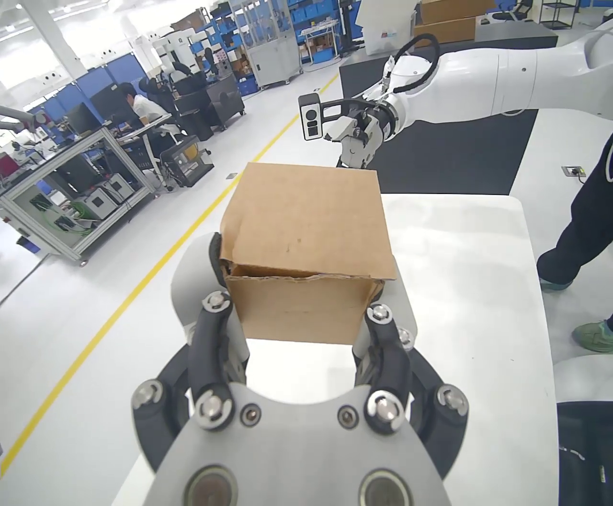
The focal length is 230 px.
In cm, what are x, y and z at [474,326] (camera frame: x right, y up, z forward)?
(29.1, -11.6, 36.7)

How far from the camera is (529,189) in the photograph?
138.6 cm

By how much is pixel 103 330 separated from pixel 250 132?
3303 millimetres

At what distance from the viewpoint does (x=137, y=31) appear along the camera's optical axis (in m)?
4.973

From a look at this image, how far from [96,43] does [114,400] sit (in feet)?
24.987

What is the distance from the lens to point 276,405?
61mm

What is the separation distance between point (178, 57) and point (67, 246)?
3.341m

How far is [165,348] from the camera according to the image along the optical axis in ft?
4.417

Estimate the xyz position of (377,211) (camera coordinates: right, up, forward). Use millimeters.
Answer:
(40, 23, 116)

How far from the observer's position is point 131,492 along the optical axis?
0.348 m

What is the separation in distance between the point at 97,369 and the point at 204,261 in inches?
76.34

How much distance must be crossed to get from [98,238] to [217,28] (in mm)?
6442

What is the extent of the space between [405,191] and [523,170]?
108.8 centimetres

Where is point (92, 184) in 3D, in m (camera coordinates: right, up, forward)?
(-2.508, 0.868, 2.634)

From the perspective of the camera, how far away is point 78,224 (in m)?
2.346

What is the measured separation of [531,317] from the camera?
0.346m

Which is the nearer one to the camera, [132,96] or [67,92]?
[132,96]

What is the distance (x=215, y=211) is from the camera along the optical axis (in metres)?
2.248

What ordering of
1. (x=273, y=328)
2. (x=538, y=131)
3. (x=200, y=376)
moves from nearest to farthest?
(x=200, y=376), (x=273, y=328), (x=538, y=131)

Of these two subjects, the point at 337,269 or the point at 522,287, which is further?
the point at 522,287

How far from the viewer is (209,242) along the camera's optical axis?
0.340ft

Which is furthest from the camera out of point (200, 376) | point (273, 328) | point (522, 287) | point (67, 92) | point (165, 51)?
point (67, 92)

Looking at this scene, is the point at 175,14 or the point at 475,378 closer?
the point at 475,378
